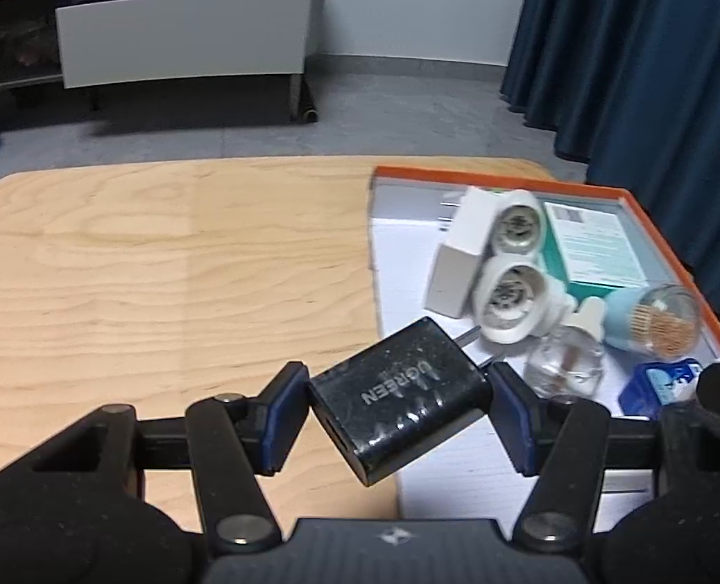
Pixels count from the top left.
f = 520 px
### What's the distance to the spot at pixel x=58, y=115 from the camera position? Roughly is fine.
Its depth is about 127 centimetres.

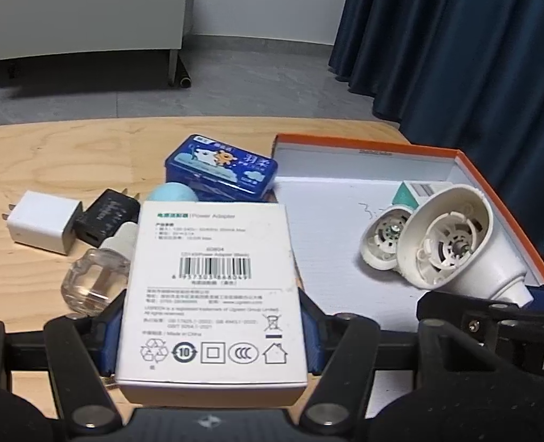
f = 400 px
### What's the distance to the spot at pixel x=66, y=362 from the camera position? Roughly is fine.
Its depth is about 7 centimetres.

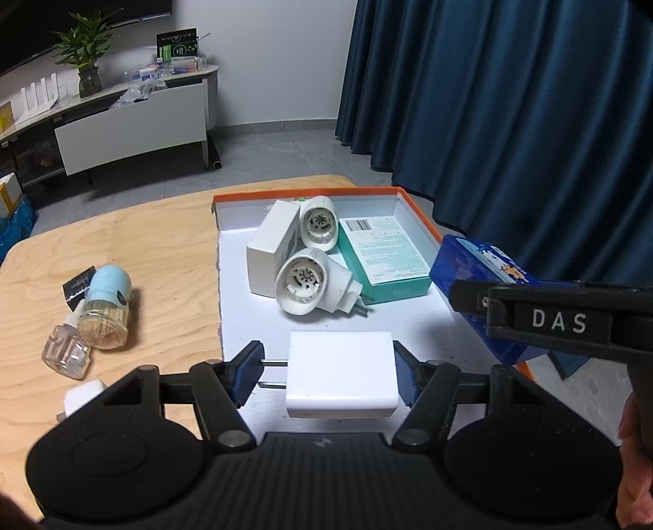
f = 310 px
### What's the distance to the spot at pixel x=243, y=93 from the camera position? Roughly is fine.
Its depth is about 132 centimetres.

